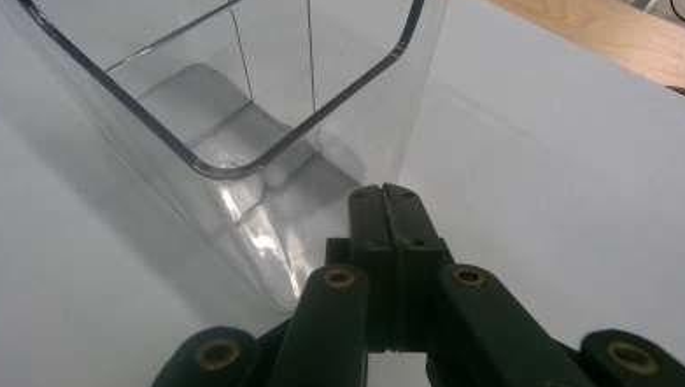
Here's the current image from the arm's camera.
Does the container near [239, 118] fall at a range of less than 0.097 m from the camera? Format: JSON
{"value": false}
Camera distance of the surface at [346, 63] in m? Format: JSON
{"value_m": 0.208}
how far away is the surface at [473, 32] from the camera in this shot
Use m. Format: JSON
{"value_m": 0.212}
The surface at [56, 158] — depth in m? Format: JSON
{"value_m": 0.163}
Give me the range from the camera to the surface at [214, 359]. Use m. Format: JSON
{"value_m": 0.055}
